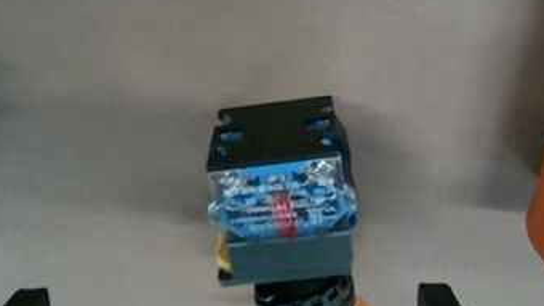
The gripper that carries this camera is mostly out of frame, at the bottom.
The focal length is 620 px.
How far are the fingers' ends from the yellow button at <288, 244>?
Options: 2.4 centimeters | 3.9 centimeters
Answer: 2.4 centimeters
